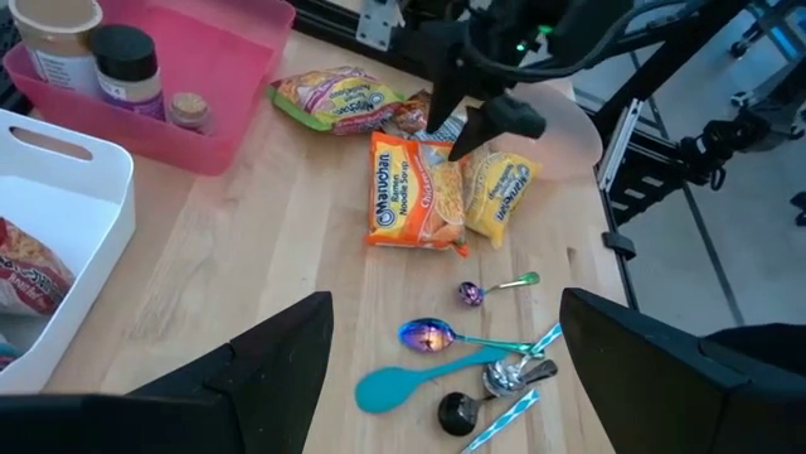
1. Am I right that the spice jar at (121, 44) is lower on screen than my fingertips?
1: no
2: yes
1
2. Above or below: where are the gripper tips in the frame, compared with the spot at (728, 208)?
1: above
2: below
2
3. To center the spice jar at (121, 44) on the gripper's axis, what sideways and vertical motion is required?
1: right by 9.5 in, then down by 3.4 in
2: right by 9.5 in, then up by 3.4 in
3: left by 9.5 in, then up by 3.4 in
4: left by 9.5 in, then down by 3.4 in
3
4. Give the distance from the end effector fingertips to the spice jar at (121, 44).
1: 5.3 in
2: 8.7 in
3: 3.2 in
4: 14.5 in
4
